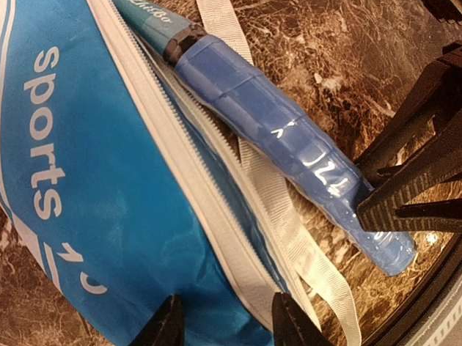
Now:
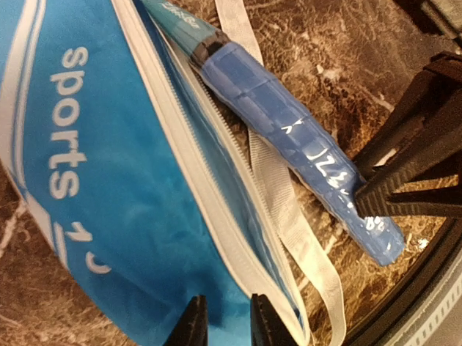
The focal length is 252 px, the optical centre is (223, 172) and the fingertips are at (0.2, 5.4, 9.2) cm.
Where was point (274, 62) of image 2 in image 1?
[264, 73]
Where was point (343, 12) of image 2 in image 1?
[343, 10]
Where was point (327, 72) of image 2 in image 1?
[326, 81]
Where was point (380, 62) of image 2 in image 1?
[387, 66]
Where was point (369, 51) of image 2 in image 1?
[374, 54]
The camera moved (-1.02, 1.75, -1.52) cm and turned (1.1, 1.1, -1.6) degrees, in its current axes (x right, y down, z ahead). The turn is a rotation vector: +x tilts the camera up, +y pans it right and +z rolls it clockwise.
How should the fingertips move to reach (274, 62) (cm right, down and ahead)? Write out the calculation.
Match in image 1: (264, 73)
Lens distortion: too large to triangulate
Depth ≈ 13.9 cm
Right of the camera ≈ 3.1 cm
Down from the camera ≈ -6.6 cm
From the fingertips = (right, down, depth) - fingertips = (3.1, -6.6, 13.9) - (0.2, 5.4, 9.2) = (2.9, -12.0, 4.7) cm
Is that point where the fingertips would close? no
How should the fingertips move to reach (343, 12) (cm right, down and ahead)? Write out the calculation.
Match in image 1: (343, 10)
Lens distortion: too large to triangulate
Depth ≈ 14.7 cm
Right of the camera ≈ 9.0 cm
Down from the camera ≈ -11.9 cm
From the fingertips = (right, down, depth) - fingertips = (9.0, -11.9, 14.7) - (0.2, 5.4, 9.2) = (8.8, -17.3, 5.5) cm
Is that point where the fingertips would close? no
